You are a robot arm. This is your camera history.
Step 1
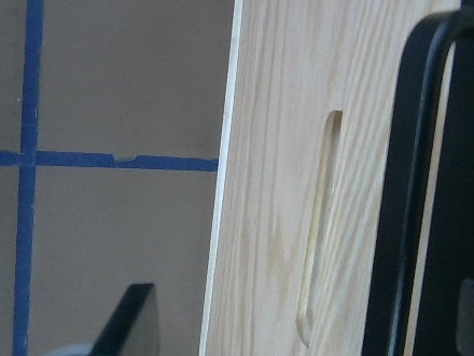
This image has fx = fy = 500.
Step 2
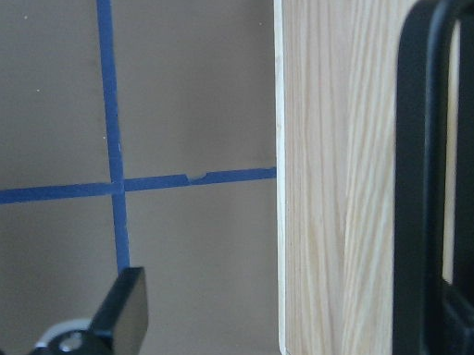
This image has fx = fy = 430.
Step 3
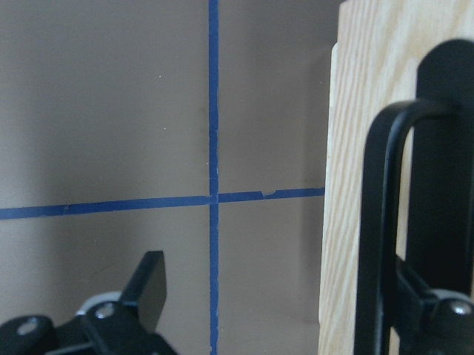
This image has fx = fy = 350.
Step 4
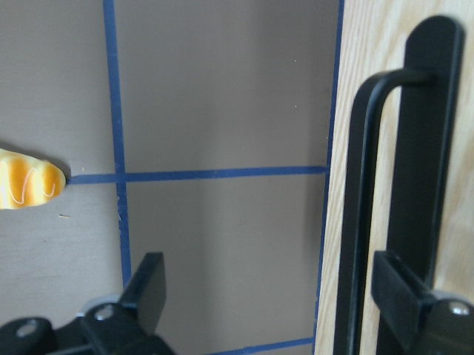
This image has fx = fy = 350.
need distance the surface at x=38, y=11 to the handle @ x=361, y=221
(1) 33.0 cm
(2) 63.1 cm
(1)
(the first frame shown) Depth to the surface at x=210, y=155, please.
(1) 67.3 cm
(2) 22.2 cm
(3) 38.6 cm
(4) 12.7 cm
(3)
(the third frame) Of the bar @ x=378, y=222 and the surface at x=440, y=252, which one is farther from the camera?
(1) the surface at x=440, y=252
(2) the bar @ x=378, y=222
(1)
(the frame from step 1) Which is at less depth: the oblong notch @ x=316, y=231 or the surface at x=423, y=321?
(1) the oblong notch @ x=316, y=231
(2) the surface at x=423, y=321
(2)
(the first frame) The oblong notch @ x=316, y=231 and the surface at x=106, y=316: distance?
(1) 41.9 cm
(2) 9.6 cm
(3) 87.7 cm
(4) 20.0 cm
(4)
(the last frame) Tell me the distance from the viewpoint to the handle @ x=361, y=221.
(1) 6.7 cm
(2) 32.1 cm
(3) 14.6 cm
(3)
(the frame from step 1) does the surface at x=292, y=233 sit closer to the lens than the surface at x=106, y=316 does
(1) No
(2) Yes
(2)
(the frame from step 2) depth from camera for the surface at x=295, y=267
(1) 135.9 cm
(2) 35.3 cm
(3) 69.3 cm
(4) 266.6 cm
(2)
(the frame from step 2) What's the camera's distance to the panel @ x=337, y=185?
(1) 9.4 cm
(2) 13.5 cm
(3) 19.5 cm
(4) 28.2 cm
(4)
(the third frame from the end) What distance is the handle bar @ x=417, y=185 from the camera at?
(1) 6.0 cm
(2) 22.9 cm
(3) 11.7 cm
(3)
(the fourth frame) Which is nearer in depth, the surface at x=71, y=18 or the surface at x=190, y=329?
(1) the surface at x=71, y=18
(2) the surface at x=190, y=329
(1)
